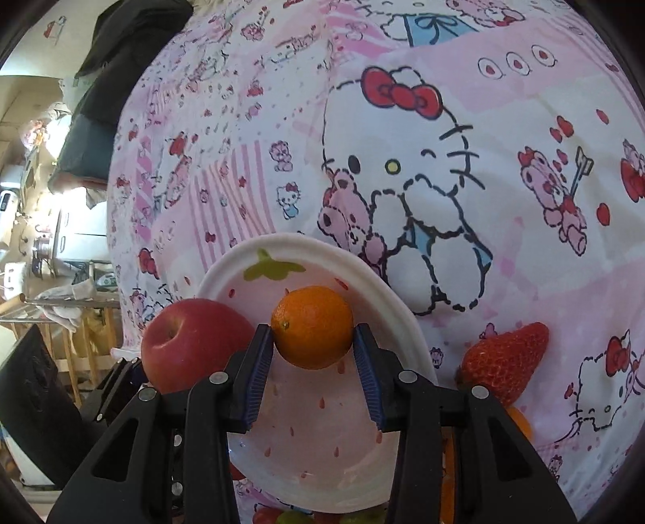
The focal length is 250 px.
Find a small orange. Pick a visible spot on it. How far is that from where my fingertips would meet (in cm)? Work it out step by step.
Where the fingertips would meet: at (314, 336), depth ~ 12.9 cm
Small orange: at (313, 327), depth ~ 10.8 cm
Forward = object depth - fingertip depth = 10.8 - 12.9 = -2.1 cm
Right of the fingertips ~ -0.1 cm
Down from the fingertips ~ -1.1 cm
Straight-line distance = sqrt(forward**2 + right**2 + down**2) = sqrt((-2.1)**2 + (-0.1)**2 + (-1.1)**2) = 2.4 cm
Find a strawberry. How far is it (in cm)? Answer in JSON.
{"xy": [504, 363], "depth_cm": 6.8}
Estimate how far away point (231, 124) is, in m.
0.18
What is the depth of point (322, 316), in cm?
11.0
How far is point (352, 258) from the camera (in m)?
0.12
